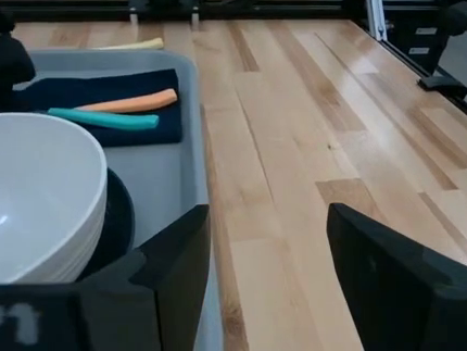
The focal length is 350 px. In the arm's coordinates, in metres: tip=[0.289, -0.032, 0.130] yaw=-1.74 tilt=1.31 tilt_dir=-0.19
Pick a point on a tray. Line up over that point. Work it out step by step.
Tray: pixel (146, 165)
Where the gripper would land: below the picture
Error right in the picture ≈ -0.093 m
Error up in the picture ≈ 0.187 m
Picture right, in the arm's axes = (cos(yaw), sin(yaw)) = (cos(-1.74), sin(-1.74)) = (-0.168, -0.986)
Picture up, in the arm's axes = (-sin(yaw), cos(yaw)) = (0.986, -0.168)
Move = error right × picture right + error up × picture up = -0.093 × (-0.168, -0.986) + 0.187 × (0.986, -0.168) = (0.200, 0.060) m
Goal = tip + move = (0.289, -0.032) + (0.200, 0.060) = (0.489, 0.028) m
Distance to move = √(0.200² + 0.060²) = 0.209 m
Lined up to begin with (within 0.02 m)? 0.209 ≥ 0.02, so no
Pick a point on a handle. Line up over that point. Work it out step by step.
Handle: pixel (153, 101)
Where the gripper would land: below the picture
Error right in the picture ≈ -0.099 m
Error up in the picture ≈ 0.267 m
Picture right, in the arm's axes = (cos(yaw), sin(yaw)) = (cos(-1.74), sin(-1.74)) = (-0.168, -0.986)
Picture up, in the arm's axes = (-sin(yaw), cos(yaw)) = (0.986, -0.168)
Move = error right × picture right + error up × picture up = -0.099 × (-0.168, -0.986) + 0.267 × (0.986, -0.168) = (0.280, 0.053) m
Goal = tip + move = (0.289, -0.032) + (0.280, 0.053) = (0.569, 0.021) m
Distance to move = √(0.280² + 0.053²) = 0.285 m
Lined up to begin with (within 0.02 m)? 0.285 ≥ 0.02, so no
